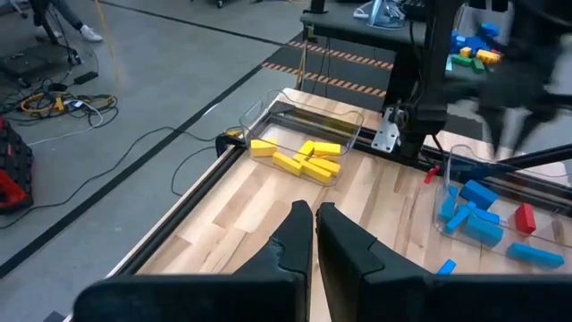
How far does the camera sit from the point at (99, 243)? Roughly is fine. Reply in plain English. About 149 centimeters.
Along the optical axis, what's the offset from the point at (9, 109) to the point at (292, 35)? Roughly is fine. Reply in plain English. Around 115 centimeters deeper.
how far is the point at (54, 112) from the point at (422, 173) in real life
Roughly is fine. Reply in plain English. ~276 centimeters
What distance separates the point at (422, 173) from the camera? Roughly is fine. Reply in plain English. Looks like 68 centimeters.
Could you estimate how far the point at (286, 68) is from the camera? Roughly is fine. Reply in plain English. Looks like 287 centimeters.
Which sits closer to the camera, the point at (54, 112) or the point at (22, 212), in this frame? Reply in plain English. The point at (22, 212) is in front.
